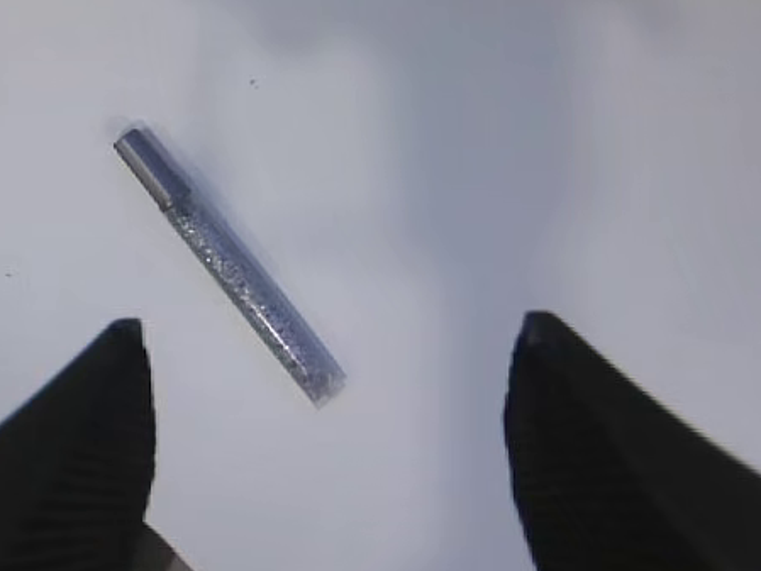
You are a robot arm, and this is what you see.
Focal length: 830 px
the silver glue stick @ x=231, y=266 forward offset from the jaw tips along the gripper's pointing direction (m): 0.175
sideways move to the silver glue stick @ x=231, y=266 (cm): 3.3 left
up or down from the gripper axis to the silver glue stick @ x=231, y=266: down
